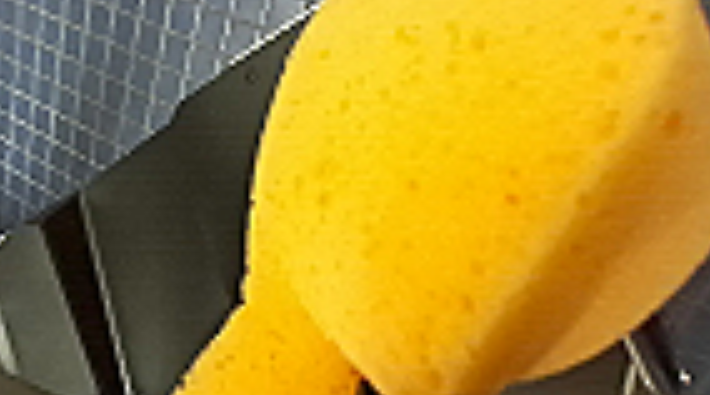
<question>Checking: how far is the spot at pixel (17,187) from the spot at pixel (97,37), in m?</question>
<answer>0.386 m.</answer>
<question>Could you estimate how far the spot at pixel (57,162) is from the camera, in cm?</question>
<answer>78.3 cm.</answer>
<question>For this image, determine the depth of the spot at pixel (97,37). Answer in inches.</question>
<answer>27.1 in.</answer>
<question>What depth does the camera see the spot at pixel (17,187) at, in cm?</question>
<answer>83.9 cm.</answer>
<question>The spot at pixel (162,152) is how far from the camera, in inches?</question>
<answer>14.9 in.</answer>
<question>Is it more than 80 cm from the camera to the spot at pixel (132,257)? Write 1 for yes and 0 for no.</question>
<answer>0</answer>
